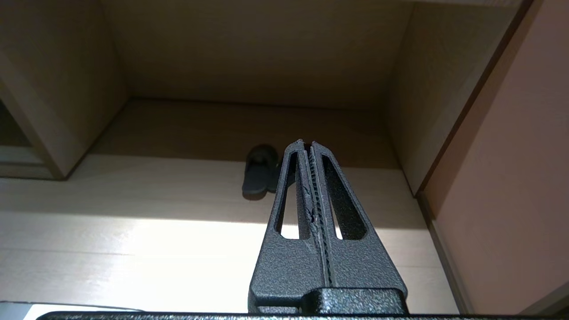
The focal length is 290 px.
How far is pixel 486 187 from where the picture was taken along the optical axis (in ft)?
2.142

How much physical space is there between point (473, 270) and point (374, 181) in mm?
404

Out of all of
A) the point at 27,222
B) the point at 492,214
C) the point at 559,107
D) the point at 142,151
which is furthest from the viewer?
the point at 142,151

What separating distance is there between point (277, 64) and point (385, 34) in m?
0.439

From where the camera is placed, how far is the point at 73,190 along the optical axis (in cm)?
91.1

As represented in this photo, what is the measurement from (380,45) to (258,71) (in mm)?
507

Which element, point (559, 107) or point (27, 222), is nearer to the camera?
point (559, 107)

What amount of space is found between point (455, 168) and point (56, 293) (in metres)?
1.066

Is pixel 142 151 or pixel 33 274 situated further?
pixel 142 151

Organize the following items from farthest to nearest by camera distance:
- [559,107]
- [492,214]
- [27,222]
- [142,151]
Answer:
1. [142,151]
2. [27,222]
3. [492,214]
4. [559,107]

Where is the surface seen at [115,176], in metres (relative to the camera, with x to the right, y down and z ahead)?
(-0.571, 0.053, 0.960)

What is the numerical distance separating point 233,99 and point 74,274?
86.8cm

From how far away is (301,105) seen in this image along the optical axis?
1313mm

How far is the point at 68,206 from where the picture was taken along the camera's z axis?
0.863m

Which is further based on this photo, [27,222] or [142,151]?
[142,151]

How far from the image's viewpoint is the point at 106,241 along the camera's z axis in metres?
0.791

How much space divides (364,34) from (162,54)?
2.683 ft

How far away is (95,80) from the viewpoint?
1.047 metres

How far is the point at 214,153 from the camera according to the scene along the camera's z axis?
106.7 centimetres

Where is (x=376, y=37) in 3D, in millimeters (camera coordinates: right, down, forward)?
(361, -484, 1108)

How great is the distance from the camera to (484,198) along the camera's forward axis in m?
0.658

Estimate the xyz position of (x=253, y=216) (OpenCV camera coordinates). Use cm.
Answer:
(-9.5, 17.0, 87.8)

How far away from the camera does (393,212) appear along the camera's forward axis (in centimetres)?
91.5
